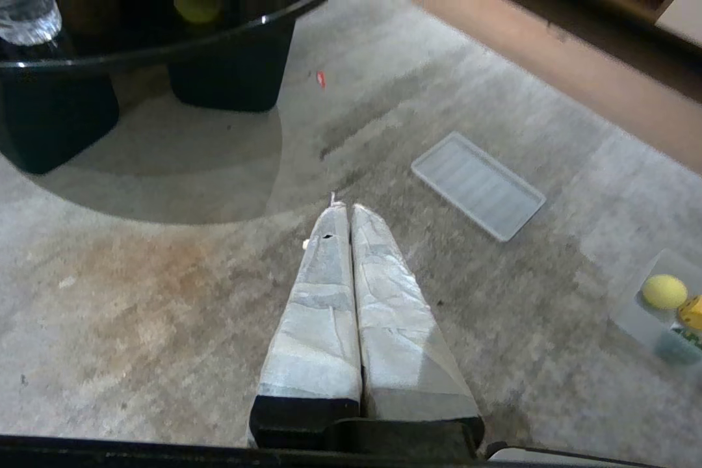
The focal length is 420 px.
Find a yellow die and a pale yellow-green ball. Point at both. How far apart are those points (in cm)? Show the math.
Yellow die: pixel (701, 311), depth ~ 77.8 cm
Pale yellow-green ball: pixel (663, 288), depth ~ 79.5 cm
Gap across the image ~ 6.9 cm
Depth gap = 79.5 - 77.8 = 1.7 cm
Straight-line distance = sqrt(gap across the image**2 + depth gap**2) = sqrt(6.9**2 + 1.7**2) = 7.1 cm
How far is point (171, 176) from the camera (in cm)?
89.1
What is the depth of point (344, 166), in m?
0.947
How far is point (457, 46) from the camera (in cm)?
124.5
